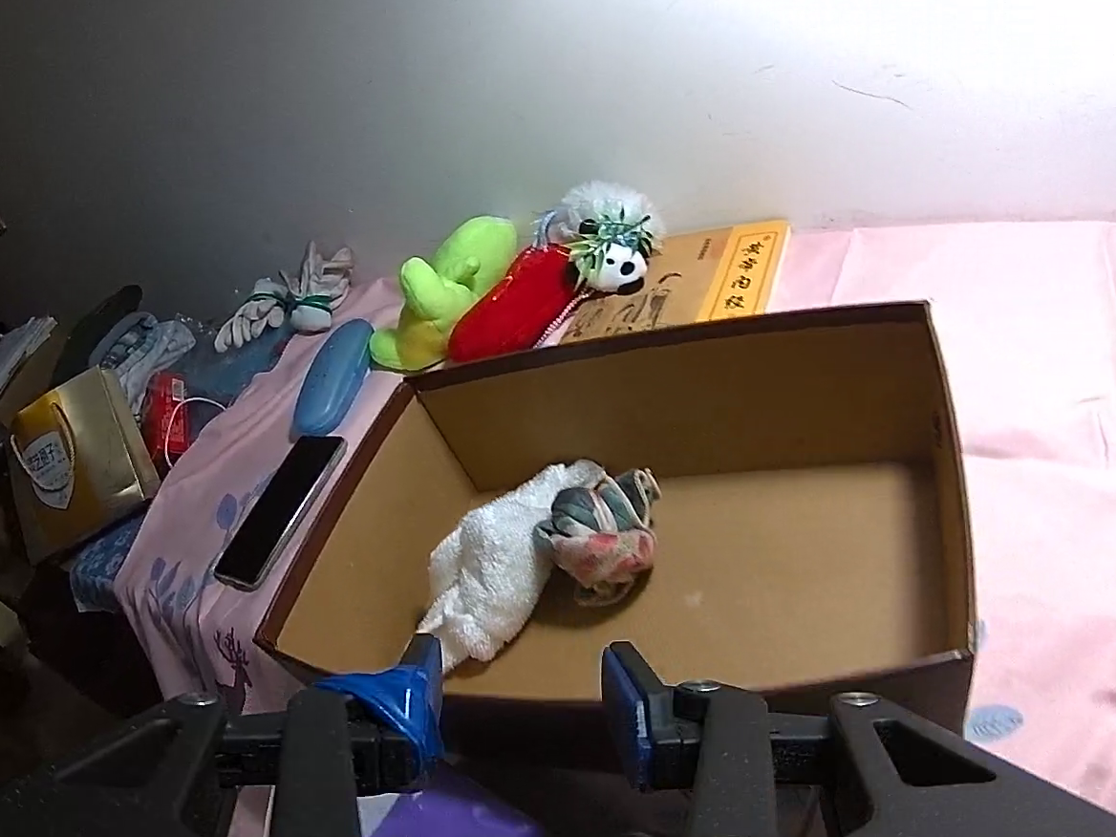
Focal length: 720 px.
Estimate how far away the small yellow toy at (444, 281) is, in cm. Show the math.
Actual size ≈ 19.2 cm
Endpoints: (383, 366), (492, 217)
Size in pixels = sqrt((492 - 383)^2 + (366 - 217)^2) = 185 px
Distance = focal length * actual size / size in pixels = 720 * 19.2 / 185 = 74.7 cm
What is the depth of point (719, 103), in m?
0.545
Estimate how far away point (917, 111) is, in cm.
46.2
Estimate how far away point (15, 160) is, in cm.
105.9
